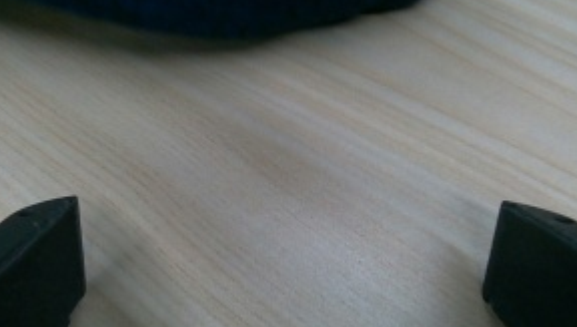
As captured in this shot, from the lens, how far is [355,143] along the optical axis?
122 millimetres

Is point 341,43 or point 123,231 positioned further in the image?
point 341,43

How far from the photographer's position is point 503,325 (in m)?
0.102

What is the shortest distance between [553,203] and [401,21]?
0.070 m

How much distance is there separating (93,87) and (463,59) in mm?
112

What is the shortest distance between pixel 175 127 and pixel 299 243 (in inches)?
1.83

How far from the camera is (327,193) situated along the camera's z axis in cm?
11.4

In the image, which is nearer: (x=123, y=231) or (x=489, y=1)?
(x=123, y=231)

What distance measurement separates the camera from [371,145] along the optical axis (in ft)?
0.401

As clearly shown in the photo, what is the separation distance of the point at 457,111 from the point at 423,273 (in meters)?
0.050

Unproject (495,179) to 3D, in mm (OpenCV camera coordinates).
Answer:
(54, 4, 121)

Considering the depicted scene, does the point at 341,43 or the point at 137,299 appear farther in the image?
the point at 341,43

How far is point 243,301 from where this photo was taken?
9.8 cm

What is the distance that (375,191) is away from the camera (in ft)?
0.378

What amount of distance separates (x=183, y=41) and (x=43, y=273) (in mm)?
91

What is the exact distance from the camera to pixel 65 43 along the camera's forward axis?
13.0cm

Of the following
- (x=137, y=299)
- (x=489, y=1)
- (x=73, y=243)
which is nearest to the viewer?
(x=73, y=243)

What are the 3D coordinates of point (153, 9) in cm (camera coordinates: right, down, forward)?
(-4.0, -4.5, 12.6)

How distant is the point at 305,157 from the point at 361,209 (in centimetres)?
2.0

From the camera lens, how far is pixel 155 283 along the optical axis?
0.098m

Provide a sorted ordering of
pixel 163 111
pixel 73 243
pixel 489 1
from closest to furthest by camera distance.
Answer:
1. pixel 73 243
2. pixel 163 111
3. pixel 489 1

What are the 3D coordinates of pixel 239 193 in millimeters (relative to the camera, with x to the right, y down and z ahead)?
(-13, 8, 111)

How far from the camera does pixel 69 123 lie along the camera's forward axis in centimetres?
11.6
